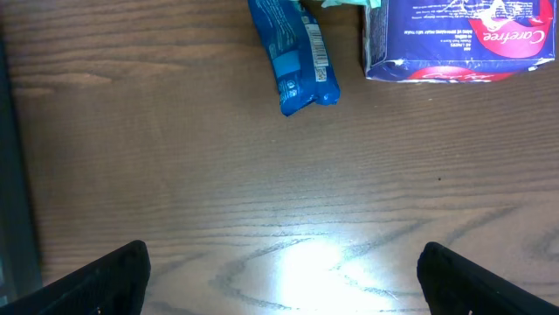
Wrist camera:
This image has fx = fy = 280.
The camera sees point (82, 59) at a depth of 274 mm.
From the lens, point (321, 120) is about 269 mm away.
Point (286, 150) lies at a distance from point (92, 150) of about 193 mm.
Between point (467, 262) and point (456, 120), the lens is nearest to point (467, 262).
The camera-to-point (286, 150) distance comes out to 272 mm.
